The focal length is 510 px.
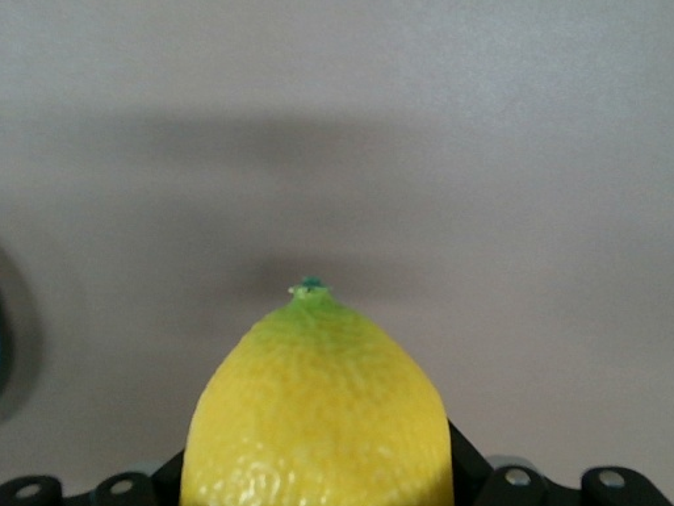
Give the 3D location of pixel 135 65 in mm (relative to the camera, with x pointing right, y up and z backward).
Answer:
(-126, 118, -321)

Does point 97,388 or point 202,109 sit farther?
point 97,388

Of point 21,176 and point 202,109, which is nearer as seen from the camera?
point 202,109

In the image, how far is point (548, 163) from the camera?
0.309 metres

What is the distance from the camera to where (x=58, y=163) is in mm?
347

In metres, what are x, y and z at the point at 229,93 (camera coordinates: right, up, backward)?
(-0.067, 0.100, -0.320)

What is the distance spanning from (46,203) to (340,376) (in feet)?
1.071

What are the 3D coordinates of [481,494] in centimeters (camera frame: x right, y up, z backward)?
(2.9, -4.9, -10.2)

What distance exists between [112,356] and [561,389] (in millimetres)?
326

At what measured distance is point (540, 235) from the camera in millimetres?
322

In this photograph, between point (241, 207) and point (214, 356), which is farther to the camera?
point (214, 356)

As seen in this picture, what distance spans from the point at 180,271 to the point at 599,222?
28.2cm

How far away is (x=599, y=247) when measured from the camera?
1.050 feet

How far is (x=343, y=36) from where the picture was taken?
301mm

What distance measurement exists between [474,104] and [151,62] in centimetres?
20.3

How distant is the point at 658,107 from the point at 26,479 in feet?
1.126

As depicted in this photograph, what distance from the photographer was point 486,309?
1.121 ft

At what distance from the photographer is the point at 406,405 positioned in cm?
10.5

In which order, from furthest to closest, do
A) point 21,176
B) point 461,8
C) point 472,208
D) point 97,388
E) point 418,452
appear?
point 97,388
point 21,176
point 472,208
point 461,8
point 418,452

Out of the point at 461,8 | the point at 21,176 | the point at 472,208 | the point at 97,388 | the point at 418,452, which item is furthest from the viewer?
the point at 97,388

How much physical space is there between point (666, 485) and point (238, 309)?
1.119 ft

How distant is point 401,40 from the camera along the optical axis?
0.978ft

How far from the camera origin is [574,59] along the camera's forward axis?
0.948 ft
